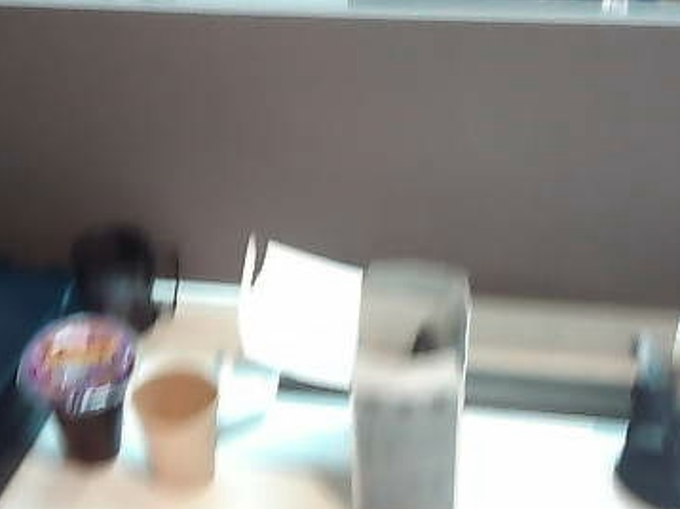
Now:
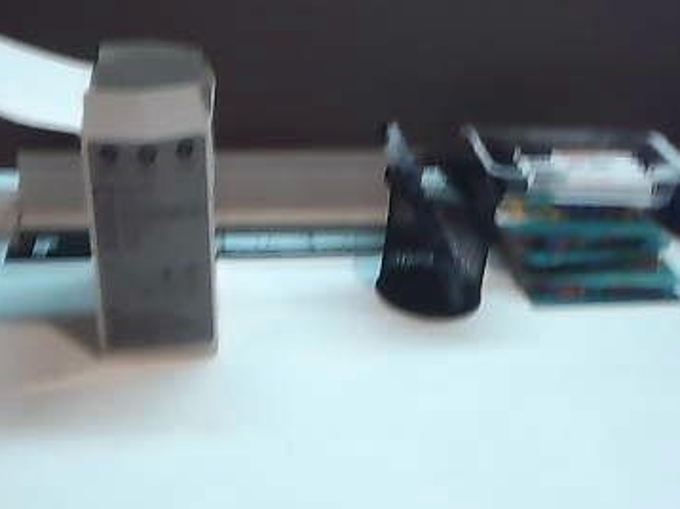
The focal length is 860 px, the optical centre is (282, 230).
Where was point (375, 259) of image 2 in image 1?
[616, 431]
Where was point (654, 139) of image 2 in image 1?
out of view
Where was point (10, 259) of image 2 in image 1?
[281, 388]
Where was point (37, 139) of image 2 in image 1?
hidden
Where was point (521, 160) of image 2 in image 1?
out of view
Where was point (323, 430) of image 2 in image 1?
out of view
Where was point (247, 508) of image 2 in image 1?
out of view
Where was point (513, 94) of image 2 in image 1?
out of view
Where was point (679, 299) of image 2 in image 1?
out of view
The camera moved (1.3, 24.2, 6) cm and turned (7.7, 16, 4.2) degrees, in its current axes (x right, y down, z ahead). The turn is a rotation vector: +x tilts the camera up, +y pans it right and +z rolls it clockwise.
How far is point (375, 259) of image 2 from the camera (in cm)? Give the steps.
In image 1: (616, 431)
Lens distortion: small
Without the rotation = (616, 431) rotated by (-7.7, -16, -4.2) degrees = (385, 524)
Disparity in y = 524 − 259 = 265 px
Pixels from centre = 524 − 230 = 294 px
Depth = (focal length × move down − pixels from centre × move ahead) ÷ disparity = (860 × 24.2 − 294 × 6) ÷ 265 = (20812 − 1764) ÷ 265 = 19048 ÷ 265 = 71.9 cm
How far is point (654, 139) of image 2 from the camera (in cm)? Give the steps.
In image 1: out of view, so can't triangulate
Estimated depth ≈ 76.2 cm
